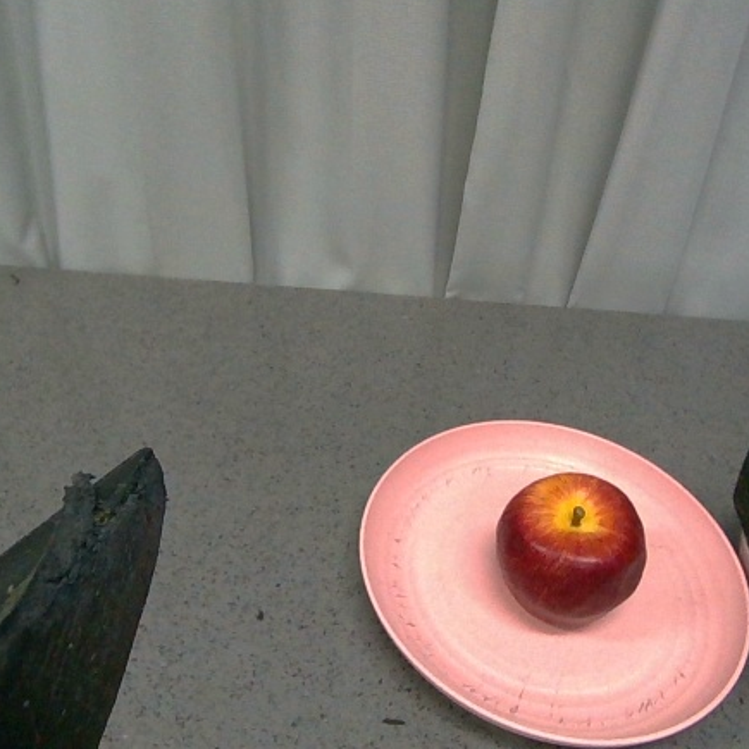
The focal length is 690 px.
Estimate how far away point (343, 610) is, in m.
0.402
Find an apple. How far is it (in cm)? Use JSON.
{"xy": [570, 532], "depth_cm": 36.3}
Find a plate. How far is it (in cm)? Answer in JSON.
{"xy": [624, 680], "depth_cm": 36.5}
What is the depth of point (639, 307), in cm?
70.8
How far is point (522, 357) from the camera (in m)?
0.632
